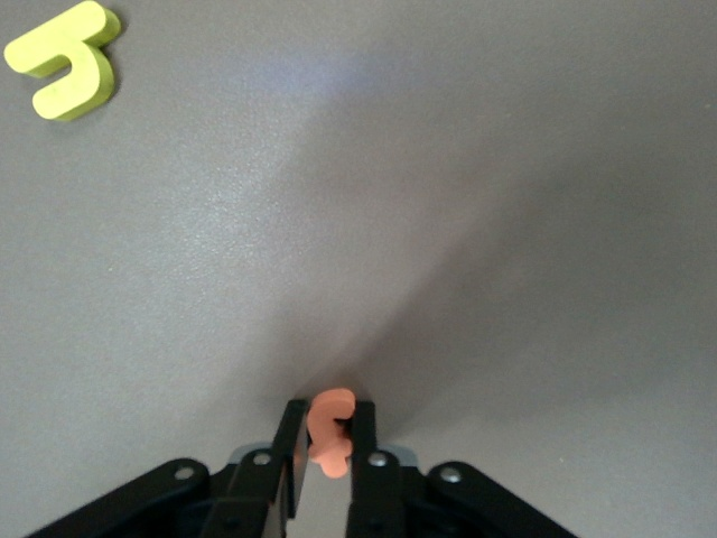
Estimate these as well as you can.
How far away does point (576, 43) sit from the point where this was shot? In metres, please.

0.129

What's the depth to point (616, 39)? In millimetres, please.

128

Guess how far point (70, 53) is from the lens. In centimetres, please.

12.8

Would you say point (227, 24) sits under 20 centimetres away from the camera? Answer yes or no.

Yes

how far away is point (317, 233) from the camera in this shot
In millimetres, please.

144

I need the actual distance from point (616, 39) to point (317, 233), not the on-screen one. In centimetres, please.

10.8

